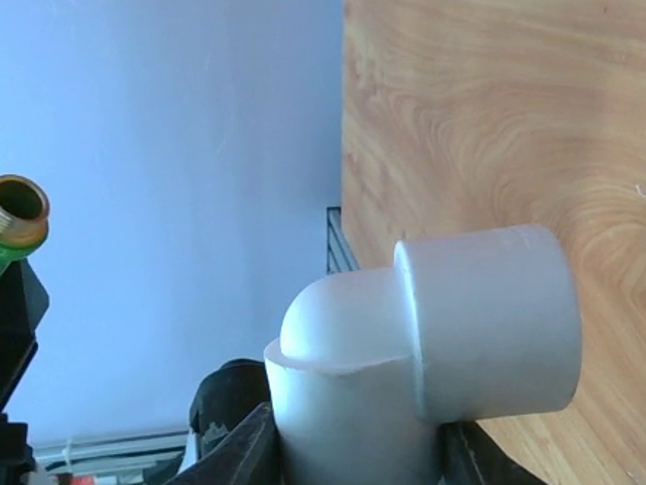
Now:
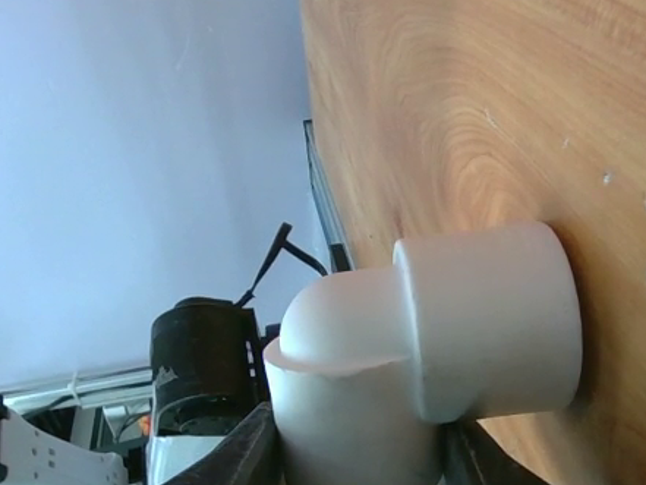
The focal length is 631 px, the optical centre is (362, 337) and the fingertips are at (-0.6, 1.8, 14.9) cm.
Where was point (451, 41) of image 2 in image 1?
[592, 133]
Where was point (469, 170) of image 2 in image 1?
[604, 236]
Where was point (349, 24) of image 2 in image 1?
[428, 121]
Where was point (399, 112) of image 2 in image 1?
[499, 193]
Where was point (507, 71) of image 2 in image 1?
out of view
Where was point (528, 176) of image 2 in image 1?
out of view
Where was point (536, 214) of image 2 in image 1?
out of view
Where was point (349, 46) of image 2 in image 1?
[424, 139]
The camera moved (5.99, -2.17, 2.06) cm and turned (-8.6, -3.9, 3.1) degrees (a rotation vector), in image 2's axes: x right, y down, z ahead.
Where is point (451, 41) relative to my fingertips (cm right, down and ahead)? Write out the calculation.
In image 1: (592, 133)
Lens distortion: small
Corrected for the turn = (592, 133) rotated by (8.6, 3.9, -3.1) degrees = (644, -1)
Shift in x = 644 - 451 = 193 px
Pixels from centre = 644 - 362 = 282 px
Depth = (focal length · move right - pixels from centre · move ahead) / shift = (631 · 5.99 - 282 · 2.06) / 193 = (3779.69 - 580.92) / 193 = 3198.77 / 193 = 16.6 cm
Right of the camera = (x - centre x) · depth / focal length = (451 - 362) · 16.6 / 631 = 2.3 cm
Down from the camera = (y - centre y) · depth / focal length = (41 - 337) · 16.6 / 631 = -7.8 cm
Offset = (right, down, depth) - fingertips = (2.3, -7.8, 16.6) - (-0.6, 1.8, 14.9) = (2.9, -9.6, 1.7) cm
Is that point where the fingertips would close? no
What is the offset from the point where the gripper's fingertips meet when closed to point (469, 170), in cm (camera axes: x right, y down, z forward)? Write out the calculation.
In image 1: (604, 236)
Lens distortion: small
Corrected for the turn = (604, 236) rotated by (8.6, 3.9, -3.1) degrees = (656, 116)
Shift in x = 656 - 469 = 187 px
Pixels from centre = 656 - 362 = 294 px
Depth = (focal length · move right - pixels from centre · move ahead) / shift = (631 · 5.99 - 294 · 2.06) / 187 = (3779.69 - 605.64) / 187 = 3174.05 / 187 = 17.0 cm
Right of the camera = (x - centre x) · depth / focal length = (469 - 362) · 17.0 / 631 = 2.9 cm
Down from the camera = (y - centre y) · depth / focal length = (170 - 337) · 17.0 / 631 = -4.5 cm
Offset = (right, down, depth) - fingertips = (2.9, -4.5, 17.0) - (-0.6, 1.8, 14.9) = (3.5, -6.3, 2.1) cm
Is that point where the fingertips would close? no
